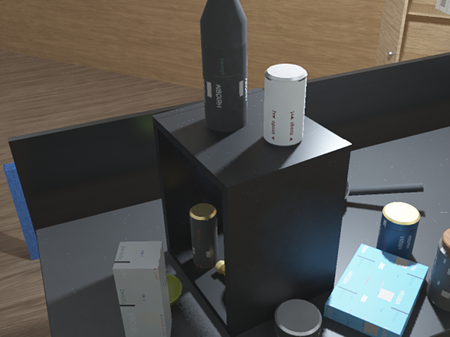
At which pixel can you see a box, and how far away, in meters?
[376, 293], 0.967 meters

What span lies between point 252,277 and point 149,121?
0.565 m

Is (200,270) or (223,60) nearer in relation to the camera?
(223,60)

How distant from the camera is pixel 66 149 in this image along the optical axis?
124.0 cm

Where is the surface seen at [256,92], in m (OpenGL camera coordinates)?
(0.065, 0.154, -1.033)

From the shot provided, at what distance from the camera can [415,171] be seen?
1.376 meters

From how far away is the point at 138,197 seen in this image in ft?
4.565

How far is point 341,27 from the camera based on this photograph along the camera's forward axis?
305.9 cm

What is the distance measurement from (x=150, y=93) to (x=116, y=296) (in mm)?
2852

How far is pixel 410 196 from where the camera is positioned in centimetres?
128.0

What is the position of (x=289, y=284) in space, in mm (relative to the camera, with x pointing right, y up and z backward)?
(119, -215, -943)

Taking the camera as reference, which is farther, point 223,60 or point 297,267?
point 297,267

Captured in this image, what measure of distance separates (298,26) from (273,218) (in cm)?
256.6

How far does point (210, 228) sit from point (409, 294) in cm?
39.6

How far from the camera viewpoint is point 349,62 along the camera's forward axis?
3140mm

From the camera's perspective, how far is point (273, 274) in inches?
35.59

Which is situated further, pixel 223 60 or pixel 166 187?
pixel 166 187

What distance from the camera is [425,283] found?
1.030m
